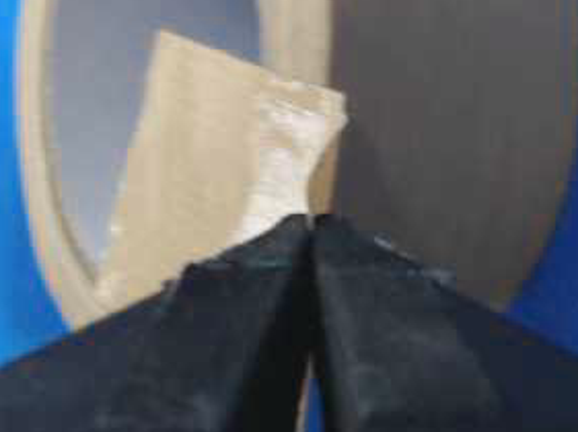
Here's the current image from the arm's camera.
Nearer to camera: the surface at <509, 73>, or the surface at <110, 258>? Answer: the surface at <509, 73>
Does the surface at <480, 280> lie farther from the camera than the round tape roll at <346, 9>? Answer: yes
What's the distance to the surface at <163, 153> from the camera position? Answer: 20.6 cm
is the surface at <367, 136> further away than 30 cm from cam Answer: no
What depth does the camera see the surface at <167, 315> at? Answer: 9.9 cm
